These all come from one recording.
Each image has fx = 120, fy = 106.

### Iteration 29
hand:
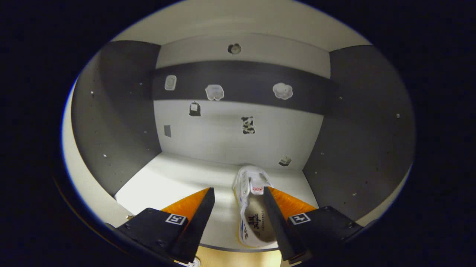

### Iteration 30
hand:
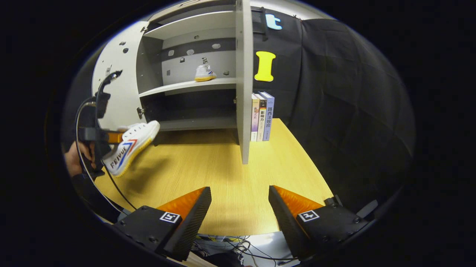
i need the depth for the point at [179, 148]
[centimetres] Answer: 54.3
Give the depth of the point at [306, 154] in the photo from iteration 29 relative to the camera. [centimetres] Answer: 30.9
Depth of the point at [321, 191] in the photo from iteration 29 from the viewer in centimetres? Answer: 20.1
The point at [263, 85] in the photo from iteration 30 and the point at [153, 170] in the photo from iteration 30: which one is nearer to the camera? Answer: point at [153, 170] in the photo from iteration 30
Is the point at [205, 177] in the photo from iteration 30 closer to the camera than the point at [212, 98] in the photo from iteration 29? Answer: no
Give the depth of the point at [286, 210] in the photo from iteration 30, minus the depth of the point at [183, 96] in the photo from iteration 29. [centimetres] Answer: -19.7
